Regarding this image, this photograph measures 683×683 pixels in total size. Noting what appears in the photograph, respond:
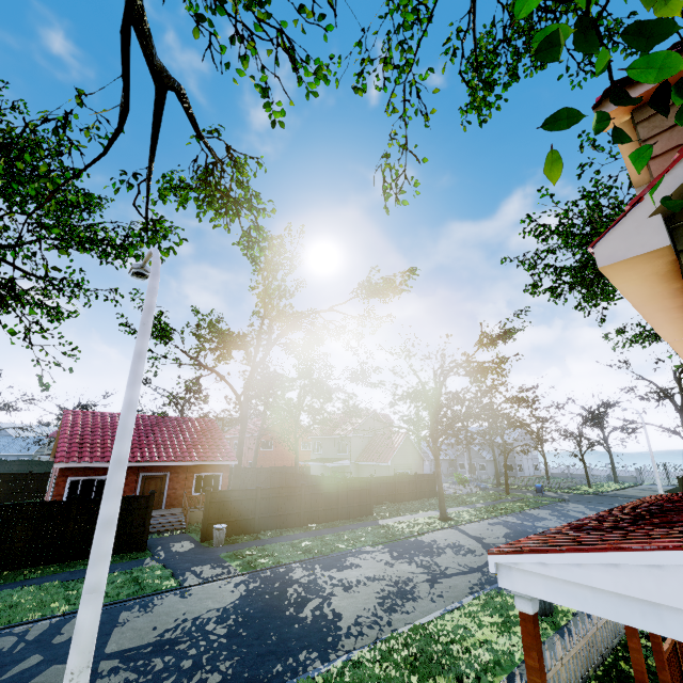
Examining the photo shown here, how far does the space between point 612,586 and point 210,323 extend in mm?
37475

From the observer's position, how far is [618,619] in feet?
9.11

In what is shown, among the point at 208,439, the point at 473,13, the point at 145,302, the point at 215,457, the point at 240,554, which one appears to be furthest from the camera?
the point at 208,439

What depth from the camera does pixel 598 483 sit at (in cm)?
5288

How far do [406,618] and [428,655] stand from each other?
2.20 metres

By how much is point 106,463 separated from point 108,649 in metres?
14.4

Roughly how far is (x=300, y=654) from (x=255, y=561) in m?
7.32

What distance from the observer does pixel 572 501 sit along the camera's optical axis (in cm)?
3522

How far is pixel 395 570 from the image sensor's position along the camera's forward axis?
14.2 metres

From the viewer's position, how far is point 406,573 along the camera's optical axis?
1381cm

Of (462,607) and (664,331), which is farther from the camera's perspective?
(462,607)

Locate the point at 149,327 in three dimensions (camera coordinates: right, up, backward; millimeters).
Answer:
(-3208, 241, -5719)

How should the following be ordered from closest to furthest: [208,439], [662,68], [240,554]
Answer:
[662,68], [240,554], [208,439]

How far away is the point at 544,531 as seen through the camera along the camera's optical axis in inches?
175

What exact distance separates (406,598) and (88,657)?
33.2 feet

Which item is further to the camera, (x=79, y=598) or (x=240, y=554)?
(x=240, y=554)

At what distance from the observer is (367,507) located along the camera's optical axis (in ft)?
81.7

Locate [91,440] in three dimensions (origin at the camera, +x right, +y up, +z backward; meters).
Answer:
(-15.89, -6.27, -21.69)

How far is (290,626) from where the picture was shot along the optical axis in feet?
31.3

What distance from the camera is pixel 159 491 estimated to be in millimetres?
22234

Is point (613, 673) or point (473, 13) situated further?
point (473, 13)

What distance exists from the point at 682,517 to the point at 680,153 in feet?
13.2

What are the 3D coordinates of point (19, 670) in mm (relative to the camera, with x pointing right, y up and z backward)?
(-7122, -7287, -7559)
